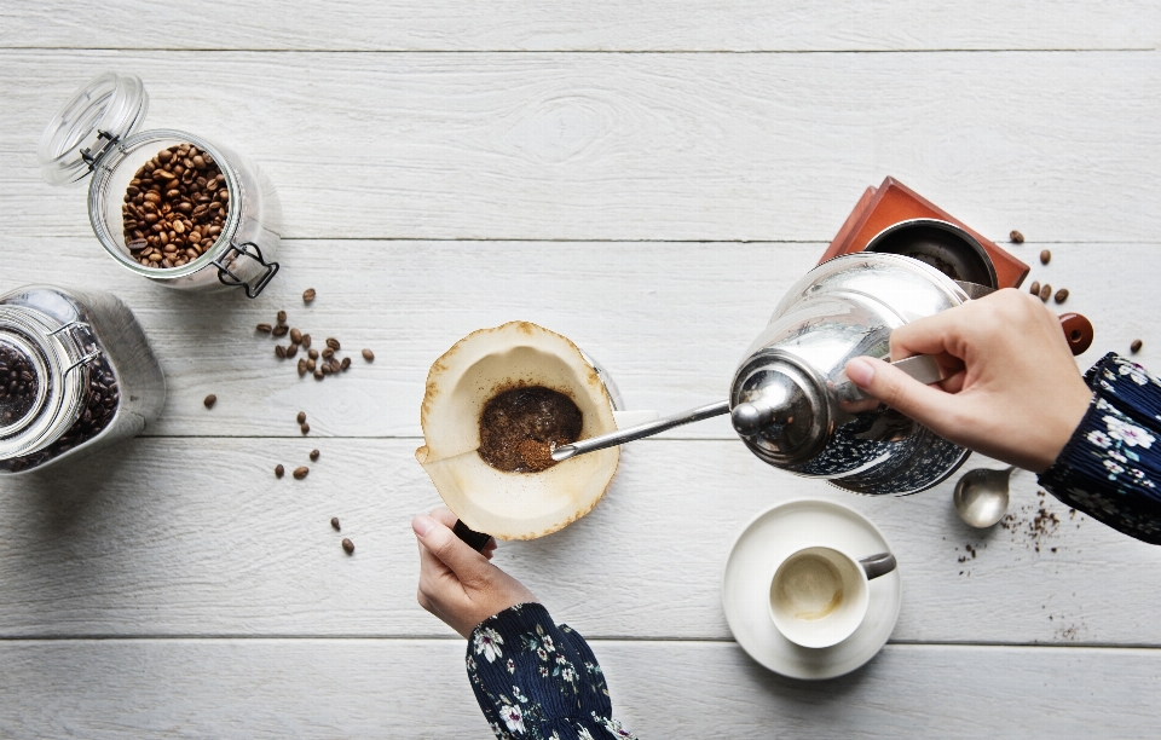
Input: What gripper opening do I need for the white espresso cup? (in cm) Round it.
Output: 7 centimeters.
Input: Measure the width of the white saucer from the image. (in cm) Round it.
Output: 13 centimeters.
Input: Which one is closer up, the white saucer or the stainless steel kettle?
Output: The stainless steel kettle.
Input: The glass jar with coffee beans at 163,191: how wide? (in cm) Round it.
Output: 10 centimeters.
